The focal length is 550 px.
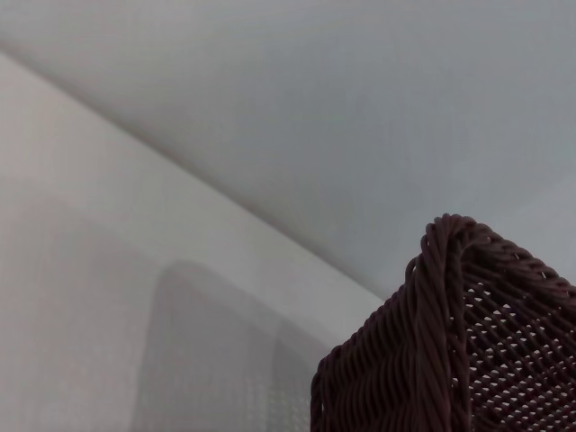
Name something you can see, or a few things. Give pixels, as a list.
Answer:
- black basket (469, 352)

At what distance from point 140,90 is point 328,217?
0.190m

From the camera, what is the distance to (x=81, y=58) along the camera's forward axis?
13.42 inches

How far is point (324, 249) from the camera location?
0.500 metres

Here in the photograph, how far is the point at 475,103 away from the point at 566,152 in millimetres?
107

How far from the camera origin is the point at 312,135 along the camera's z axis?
402 millimetres

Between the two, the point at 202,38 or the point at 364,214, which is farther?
the point at 364,214

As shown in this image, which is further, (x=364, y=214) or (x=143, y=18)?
(x=364, y=214)

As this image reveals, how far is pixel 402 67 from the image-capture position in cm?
36.8

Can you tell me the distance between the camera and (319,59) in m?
0.358

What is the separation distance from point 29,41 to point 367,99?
218 millimetres

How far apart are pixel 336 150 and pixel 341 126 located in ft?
0.074

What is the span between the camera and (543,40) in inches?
14.39

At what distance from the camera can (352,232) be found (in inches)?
19.17

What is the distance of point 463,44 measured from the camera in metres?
0.361

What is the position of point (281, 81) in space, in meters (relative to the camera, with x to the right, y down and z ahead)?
(-0.001, -0.092, 0.367)

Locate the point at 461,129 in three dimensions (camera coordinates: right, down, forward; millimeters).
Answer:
(135, -67, 416)
